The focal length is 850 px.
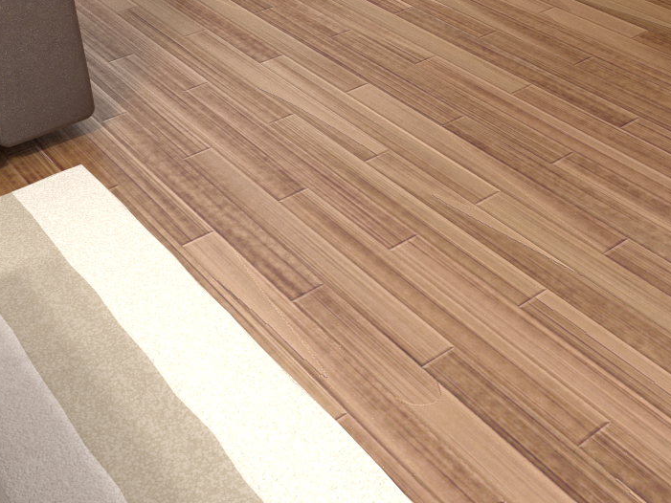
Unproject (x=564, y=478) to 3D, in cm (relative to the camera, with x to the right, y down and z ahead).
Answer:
(37, 37, 139)

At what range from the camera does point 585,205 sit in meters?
1.94

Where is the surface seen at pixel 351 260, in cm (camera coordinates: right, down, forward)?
(3, 2, 179)

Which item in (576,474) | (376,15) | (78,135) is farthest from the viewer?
(376,15)

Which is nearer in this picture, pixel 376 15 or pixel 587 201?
pixel 587 201

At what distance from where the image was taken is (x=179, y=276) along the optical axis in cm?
173

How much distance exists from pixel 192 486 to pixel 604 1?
2.13 m

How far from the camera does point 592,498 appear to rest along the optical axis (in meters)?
1.36

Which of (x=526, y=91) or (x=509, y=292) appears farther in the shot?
(x=526, y=91)

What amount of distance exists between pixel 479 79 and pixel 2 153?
50.6 inches

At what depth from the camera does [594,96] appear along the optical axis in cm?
231

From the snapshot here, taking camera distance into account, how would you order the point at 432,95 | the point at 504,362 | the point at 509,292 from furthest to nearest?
the point at 432,95 > the point at 509,292 > the point at 504,362

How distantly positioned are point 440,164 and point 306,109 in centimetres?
42

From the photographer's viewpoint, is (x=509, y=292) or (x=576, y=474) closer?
(x=576, y=474)

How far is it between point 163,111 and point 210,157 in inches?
10.4

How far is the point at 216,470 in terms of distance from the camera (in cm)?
138

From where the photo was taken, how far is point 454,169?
6.70 ft

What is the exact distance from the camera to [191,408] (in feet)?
4.84

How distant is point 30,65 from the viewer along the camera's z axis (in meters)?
1.92

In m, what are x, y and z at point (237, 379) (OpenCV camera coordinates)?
(-0.18, 0.23, 1.53)

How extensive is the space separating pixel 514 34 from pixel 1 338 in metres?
1.74

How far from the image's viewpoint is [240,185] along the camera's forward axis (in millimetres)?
1993

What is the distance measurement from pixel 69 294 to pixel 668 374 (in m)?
1.15
